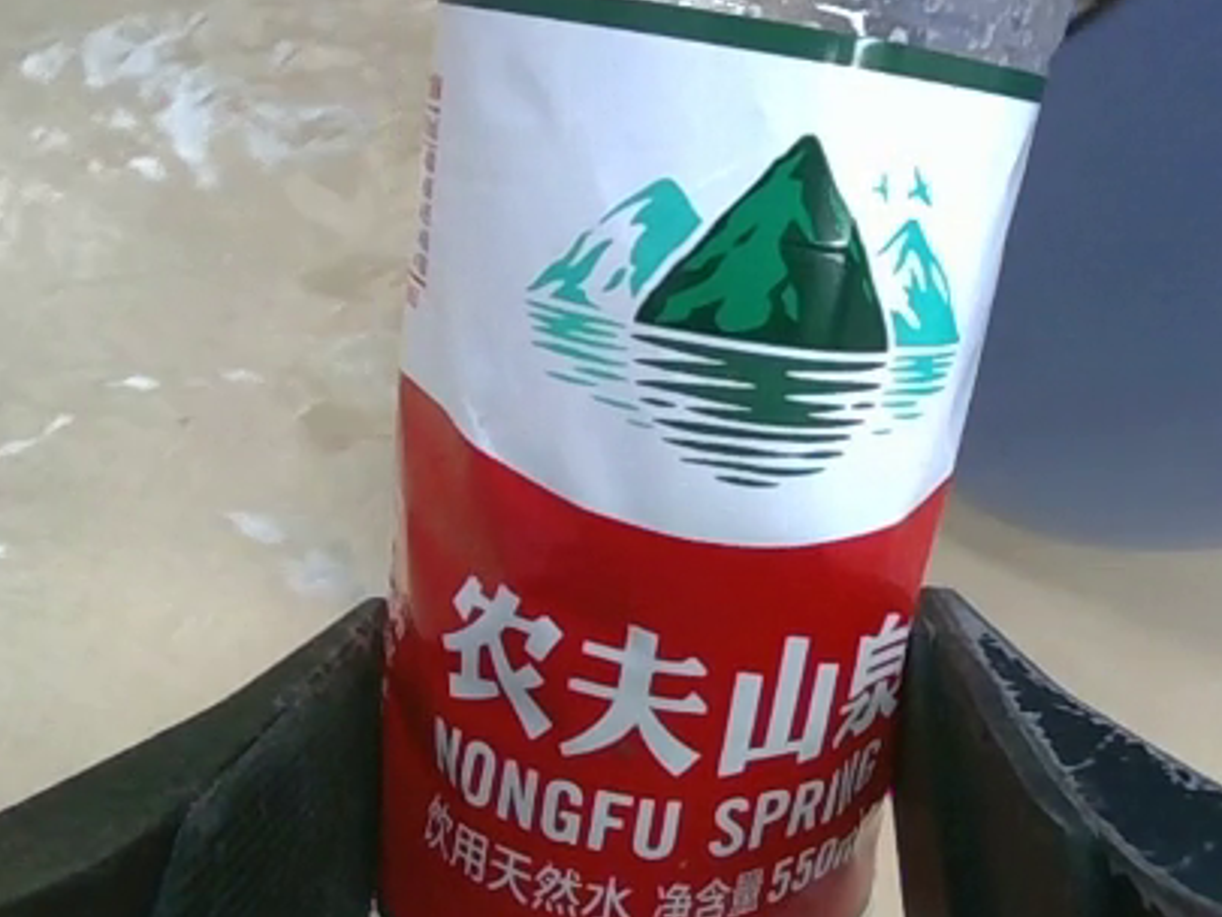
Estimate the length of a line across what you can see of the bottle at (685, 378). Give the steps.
Actual size ≈ 4.8 cm
Edge pixels: (405, 353), (964, 403)
Apparent size = √((964 − 405)² + (403 − 353)²) = 561 px
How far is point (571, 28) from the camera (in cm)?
9.5
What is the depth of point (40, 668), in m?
0.277
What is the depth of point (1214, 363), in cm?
25.4
